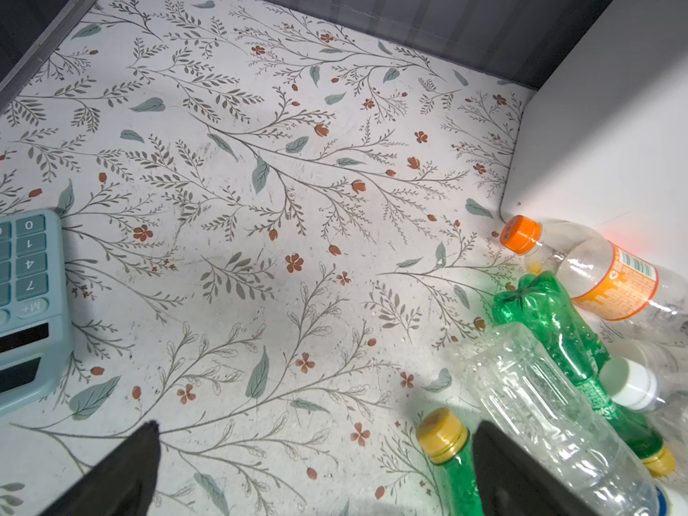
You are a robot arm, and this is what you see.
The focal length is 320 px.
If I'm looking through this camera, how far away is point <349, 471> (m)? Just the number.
0.223
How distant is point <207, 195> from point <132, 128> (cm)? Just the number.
10.0
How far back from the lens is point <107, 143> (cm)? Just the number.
27.1
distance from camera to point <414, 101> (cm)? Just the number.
39.5
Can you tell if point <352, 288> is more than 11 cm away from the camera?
Yes.
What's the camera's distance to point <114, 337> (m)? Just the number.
0.214
